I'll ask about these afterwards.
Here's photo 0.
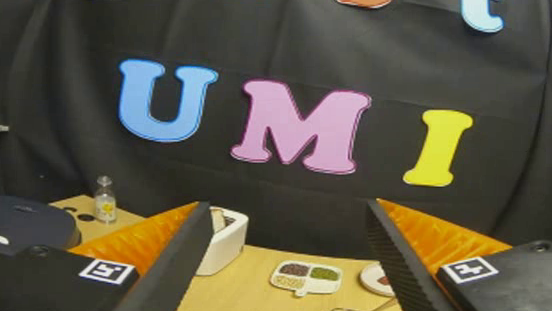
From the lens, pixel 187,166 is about 0.868 m away.
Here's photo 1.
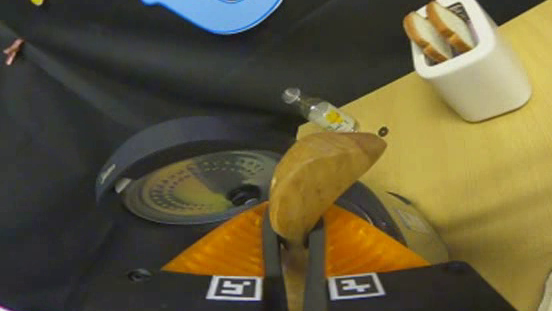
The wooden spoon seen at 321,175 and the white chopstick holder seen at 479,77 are 0.336 m apart.
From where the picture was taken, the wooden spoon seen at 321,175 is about 0.111 m away.
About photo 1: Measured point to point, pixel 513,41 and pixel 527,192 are 0.318 m apart.
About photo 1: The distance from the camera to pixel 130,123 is 0.840 m.
